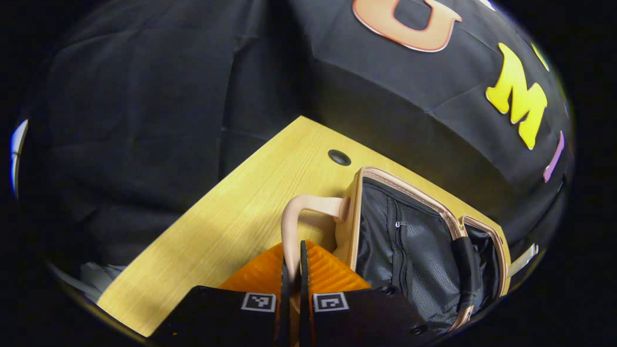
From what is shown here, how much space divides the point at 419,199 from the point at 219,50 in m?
0.461

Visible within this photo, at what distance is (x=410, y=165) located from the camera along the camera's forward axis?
1.472 ft

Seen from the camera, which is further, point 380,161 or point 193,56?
point 380,161

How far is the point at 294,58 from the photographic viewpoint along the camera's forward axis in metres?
0.337

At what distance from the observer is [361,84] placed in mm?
348

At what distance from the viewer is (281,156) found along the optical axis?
0.966ft

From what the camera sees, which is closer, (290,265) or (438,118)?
(290,265)

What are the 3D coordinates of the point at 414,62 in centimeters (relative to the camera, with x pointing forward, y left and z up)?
(28.5, -23.5, 26.5)

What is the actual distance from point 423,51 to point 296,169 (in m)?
0.401

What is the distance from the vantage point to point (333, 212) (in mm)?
188

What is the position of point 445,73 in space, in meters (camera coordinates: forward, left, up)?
(0.276, -0.314, 0.247)

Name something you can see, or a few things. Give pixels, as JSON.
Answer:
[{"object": "beige suitcase", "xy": [416, 244]}, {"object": "pale tube", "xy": [522, 258]}, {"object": "wooden table", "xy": [219, 233]}]

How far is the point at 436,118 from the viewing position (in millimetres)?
349

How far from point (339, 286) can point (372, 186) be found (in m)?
0.190

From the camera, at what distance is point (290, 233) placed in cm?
12.5

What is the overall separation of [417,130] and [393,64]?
0.610ft

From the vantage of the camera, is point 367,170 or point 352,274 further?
point 367,170

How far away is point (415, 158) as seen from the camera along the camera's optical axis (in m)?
0.432
